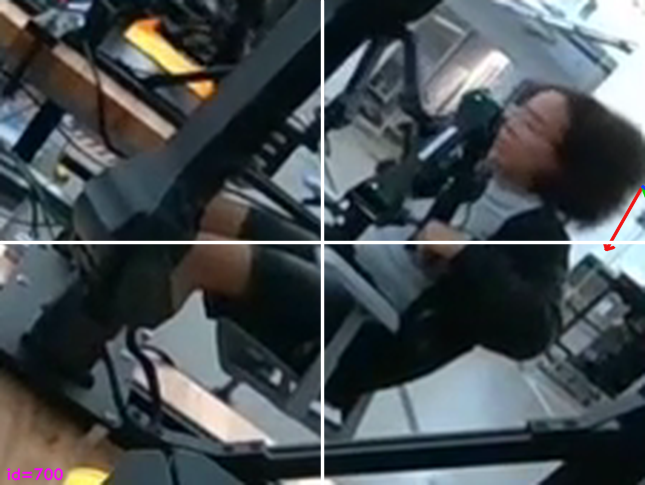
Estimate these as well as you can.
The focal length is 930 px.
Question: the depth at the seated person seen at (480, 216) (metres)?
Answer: approx. 1.91 m

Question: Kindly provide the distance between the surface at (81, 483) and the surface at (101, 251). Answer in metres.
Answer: approx. 0.16 m

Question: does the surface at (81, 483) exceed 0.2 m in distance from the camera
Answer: yes

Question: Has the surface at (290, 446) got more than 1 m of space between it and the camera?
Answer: no

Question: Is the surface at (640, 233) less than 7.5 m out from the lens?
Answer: yes

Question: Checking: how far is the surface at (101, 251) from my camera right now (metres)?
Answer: approx. 0.61 m

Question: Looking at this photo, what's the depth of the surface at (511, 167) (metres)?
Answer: approx. 1.95 m

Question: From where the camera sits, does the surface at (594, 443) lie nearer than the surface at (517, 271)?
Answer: yes

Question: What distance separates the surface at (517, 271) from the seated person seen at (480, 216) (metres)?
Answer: approx. 0.13 m

